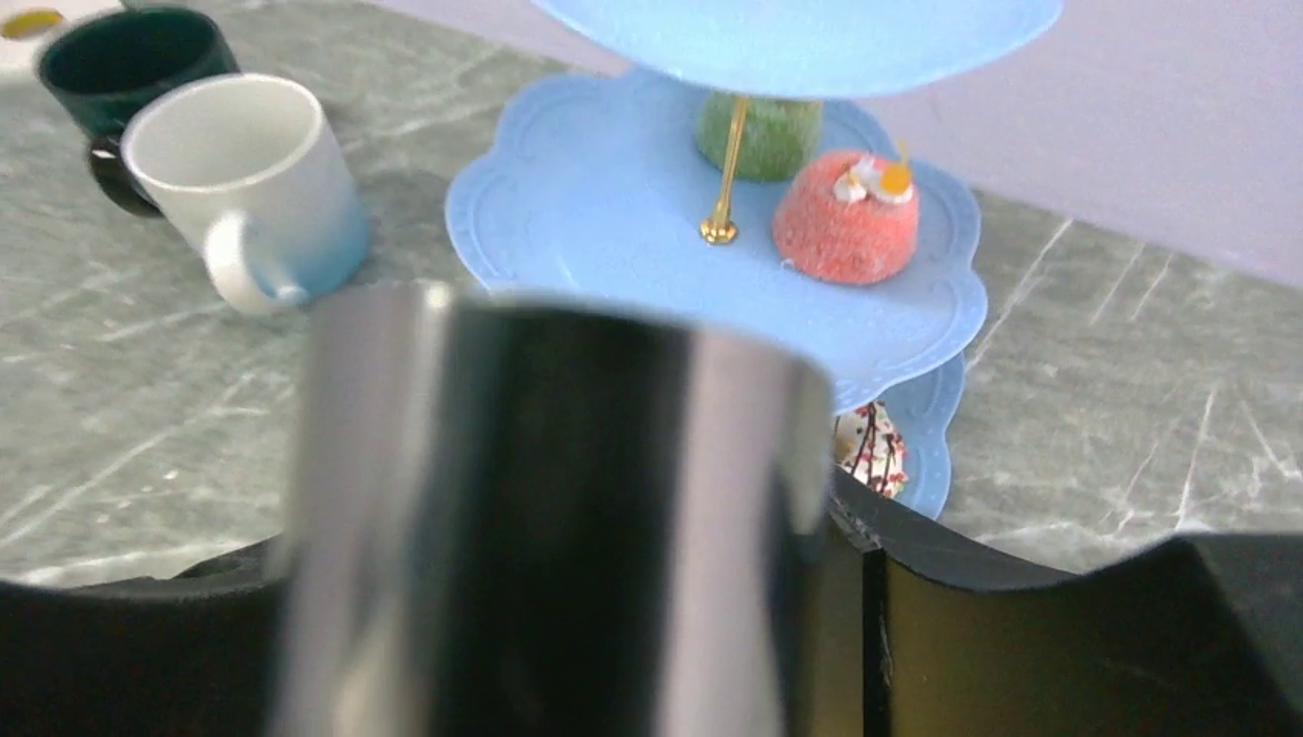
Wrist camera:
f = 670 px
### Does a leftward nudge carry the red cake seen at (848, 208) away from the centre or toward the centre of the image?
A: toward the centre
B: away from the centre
A

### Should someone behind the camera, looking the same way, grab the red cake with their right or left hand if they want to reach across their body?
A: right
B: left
B

